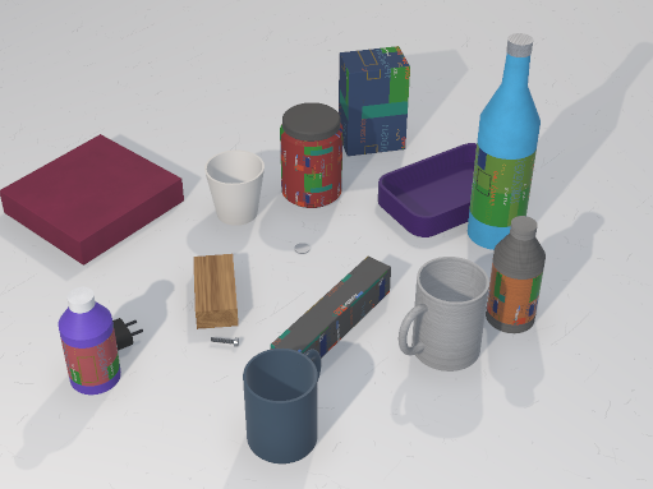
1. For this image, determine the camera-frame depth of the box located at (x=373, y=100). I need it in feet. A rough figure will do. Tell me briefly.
About 5 feet from the camera.
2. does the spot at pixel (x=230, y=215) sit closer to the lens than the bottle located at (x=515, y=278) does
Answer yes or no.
no
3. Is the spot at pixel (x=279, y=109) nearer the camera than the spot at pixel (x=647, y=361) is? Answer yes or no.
no
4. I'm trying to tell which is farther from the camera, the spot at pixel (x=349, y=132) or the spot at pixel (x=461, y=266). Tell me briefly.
Probably the spot at pixel (x=349, y=132).
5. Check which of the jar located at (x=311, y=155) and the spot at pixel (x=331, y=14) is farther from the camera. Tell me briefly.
I'd go with the spot at pixel (x=331, y=14).
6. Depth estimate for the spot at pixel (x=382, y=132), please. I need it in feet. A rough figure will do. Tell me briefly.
It's roughly 5 feet from the lens.
